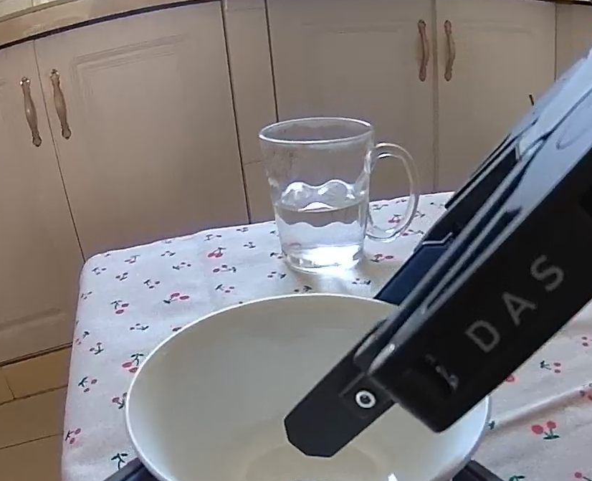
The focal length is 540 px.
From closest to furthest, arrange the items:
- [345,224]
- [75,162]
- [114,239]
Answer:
[345,224] → [75,162] → [114,239]

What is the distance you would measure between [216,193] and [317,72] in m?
0.34

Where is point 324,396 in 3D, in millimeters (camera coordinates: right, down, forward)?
(7, 40, 132)

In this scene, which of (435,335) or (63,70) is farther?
(63,70)

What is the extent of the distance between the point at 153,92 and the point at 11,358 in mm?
687

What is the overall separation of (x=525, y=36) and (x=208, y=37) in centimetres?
77.5

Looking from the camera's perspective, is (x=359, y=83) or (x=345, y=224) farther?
(x=359, y=83)

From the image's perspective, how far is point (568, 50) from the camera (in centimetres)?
120.1

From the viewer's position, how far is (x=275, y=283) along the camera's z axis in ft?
1.23

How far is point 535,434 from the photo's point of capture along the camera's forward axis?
21.9 cm

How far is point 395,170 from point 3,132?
87.1cm

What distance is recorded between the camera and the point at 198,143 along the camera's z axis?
1.09 m

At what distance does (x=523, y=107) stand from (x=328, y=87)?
0.54 metres

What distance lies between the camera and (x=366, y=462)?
6.96 inches

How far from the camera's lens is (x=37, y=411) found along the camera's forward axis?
1.11 m

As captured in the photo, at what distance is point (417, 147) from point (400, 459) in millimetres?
1143

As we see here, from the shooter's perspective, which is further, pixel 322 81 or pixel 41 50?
pixel 322 81

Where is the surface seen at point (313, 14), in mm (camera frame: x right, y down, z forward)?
(34, -478, 1054)

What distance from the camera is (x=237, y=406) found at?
0.18 metres

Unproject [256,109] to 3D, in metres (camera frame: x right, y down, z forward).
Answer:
(-0.083, -0.277, 1.097)

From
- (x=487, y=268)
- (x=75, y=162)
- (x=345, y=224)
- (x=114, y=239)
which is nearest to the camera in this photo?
(x=487, y=268)

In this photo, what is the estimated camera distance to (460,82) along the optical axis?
3.958 feet

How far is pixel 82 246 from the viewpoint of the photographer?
1.08 m
